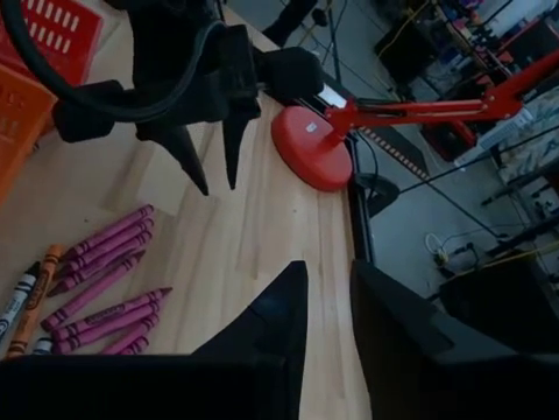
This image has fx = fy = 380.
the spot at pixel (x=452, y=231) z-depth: 10.0ft.
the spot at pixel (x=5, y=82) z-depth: 0.9ft.
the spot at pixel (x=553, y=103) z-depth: 15.0ft.
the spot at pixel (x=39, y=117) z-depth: 0.9ft.
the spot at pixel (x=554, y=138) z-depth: 14.8ft.
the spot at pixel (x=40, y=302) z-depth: 0.8ft.
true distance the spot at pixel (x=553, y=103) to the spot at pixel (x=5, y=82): 19.0ft.
